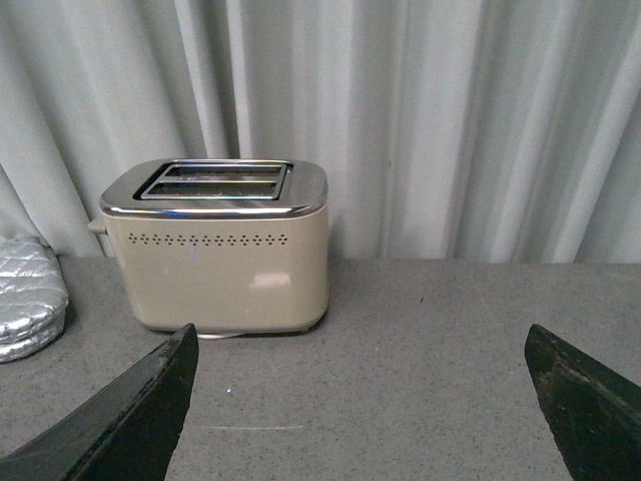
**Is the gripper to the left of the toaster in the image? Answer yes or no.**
No.

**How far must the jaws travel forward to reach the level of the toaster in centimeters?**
29.1 cm.

